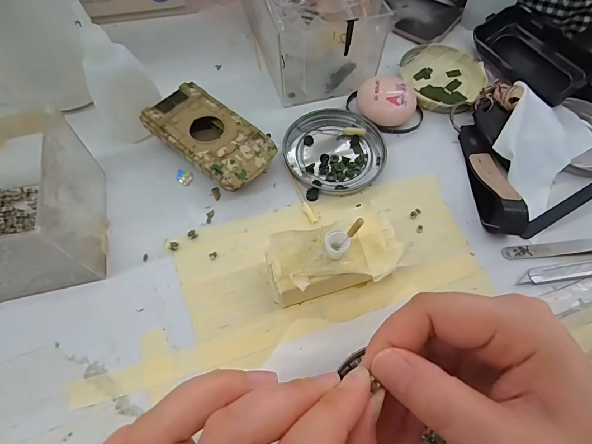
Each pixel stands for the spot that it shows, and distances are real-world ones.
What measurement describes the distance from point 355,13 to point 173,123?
172mm

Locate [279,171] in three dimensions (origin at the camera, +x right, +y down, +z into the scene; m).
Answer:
(-0.012, -0.039, 0.283)

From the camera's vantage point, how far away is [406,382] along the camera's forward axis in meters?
0.133

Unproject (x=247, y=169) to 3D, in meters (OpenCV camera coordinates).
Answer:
(-0.033, -0.037, 0.261)

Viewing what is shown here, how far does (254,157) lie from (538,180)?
219 mm

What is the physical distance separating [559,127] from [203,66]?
31.3 centimetres

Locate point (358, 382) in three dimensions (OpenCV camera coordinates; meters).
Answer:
(0.024, 0.061, 0.137)

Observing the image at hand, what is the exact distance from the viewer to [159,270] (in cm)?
24.9

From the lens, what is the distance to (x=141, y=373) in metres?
0.221

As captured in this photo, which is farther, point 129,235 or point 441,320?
point 129,235

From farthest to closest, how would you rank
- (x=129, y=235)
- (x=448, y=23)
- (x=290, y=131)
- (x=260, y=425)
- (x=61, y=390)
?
(x=448, y=23), (x=290, y=131), (x=129, y=235), (x=61, y=390), (x=260, y=425)

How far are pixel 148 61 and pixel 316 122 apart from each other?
15.8 cm

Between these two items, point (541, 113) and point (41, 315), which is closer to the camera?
point (41, 315)

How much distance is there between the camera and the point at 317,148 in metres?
0.372

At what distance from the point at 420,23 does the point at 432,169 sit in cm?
17.7

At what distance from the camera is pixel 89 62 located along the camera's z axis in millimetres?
249

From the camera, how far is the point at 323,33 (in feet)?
0.861

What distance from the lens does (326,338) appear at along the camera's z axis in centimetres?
22.4

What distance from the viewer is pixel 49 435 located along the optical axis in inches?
8.17

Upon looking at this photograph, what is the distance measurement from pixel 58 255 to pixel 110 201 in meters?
0.050

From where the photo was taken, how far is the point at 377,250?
21.6cm

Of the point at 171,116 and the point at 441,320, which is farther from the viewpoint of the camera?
the point at 171,116

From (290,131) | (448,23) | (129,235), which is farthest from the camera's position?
(448,23)
